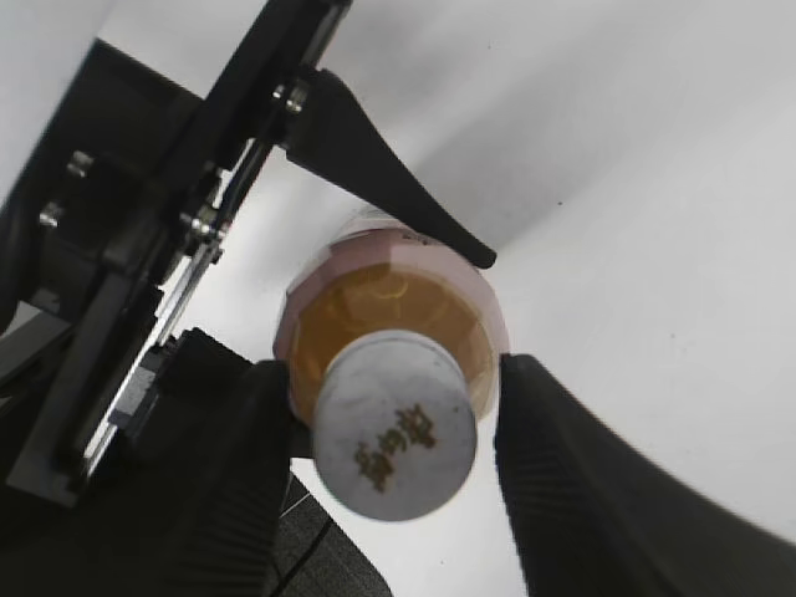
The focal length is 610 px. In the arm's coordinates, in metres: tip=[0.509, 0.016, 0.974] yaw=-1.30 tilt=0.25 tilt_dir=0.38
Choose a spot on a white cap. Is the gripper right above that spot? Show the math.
White cap: pixel (394, 429)
Where the gripper would land: (394, 404)
Gap right in the image ≈ 0.001 m
Gap up in the image ≈ 0.006 m (measured parallel to the ground, though from here the point appears below the landing spot)
Image right, in the arm's axes = (cos(yaw), sin(yaw)) = (cos(-1.30), sin(-1.30)) = (0.267, -0.964)
Image up, in the arm's axes = (-sin(yaw), cos(yaw)) = (0.964, 0.267)
Move = gap right · image right + gap up · image up = 0.001 · (0.267, -0.964) + 0.006 · (0.964, 0.267) = (0.006, 0.001) m
Target = tip + move = (0.509, 0.016) + (0.006, 0.001) = (0.515, 0.017) m
Length of the move = √(0.006² + 0.001²) = 0.006 m
Lined up (within 0.02 m)? 0.006 < 0.02, so yes
